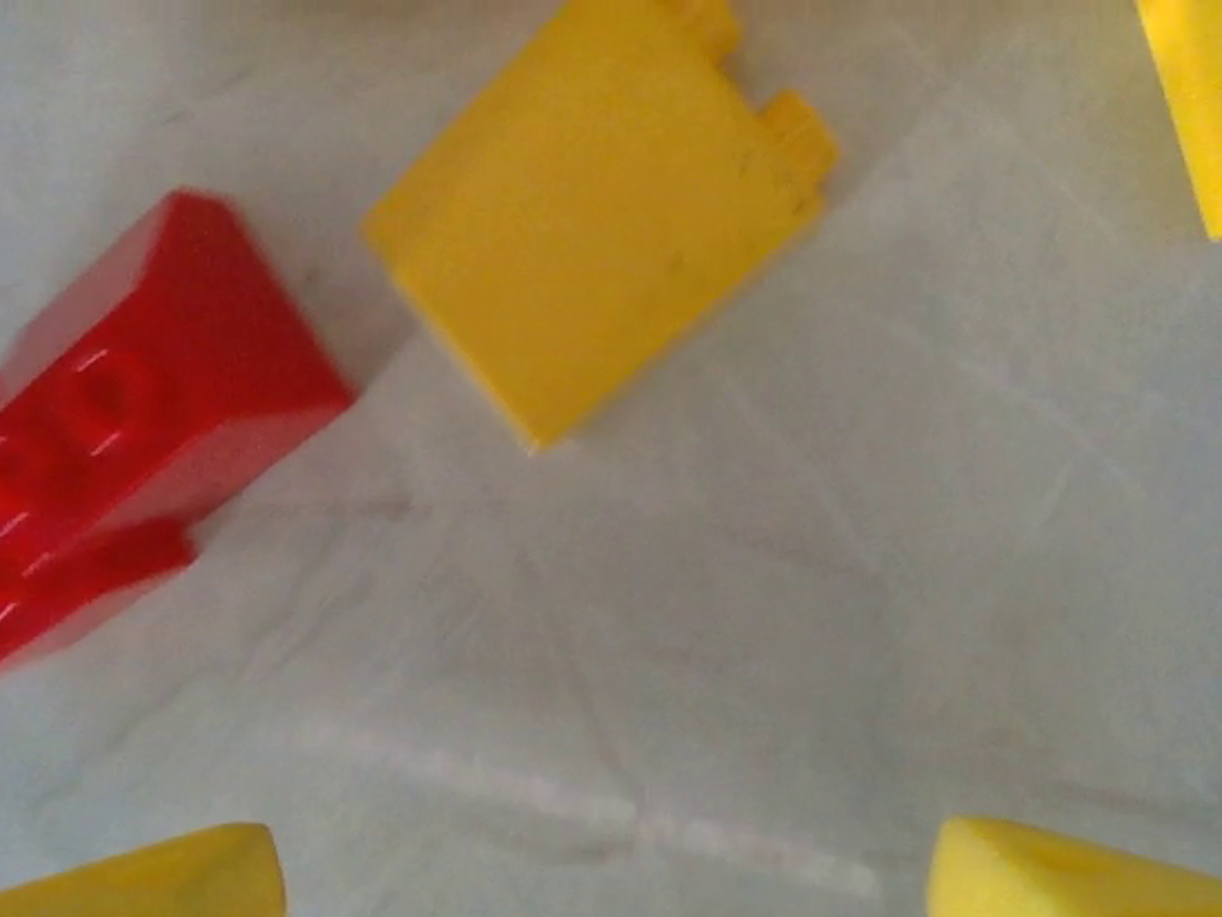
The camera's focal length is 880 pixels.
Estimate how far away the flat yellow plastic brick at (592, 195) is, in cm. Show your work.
True span ≈ 3.9 cm
Edges: (436, 330), (729, 78)
Span in pixels = √((729 − 436)² + (330 − 78)²) = 386 px
Depth = focal length × true span / span in pixels = 880 × 3.9 / 386 = 8.9 cm
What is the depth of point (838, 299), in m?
0.099
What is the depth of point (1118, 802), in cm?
10.3
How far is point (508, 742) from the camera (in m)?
0.121
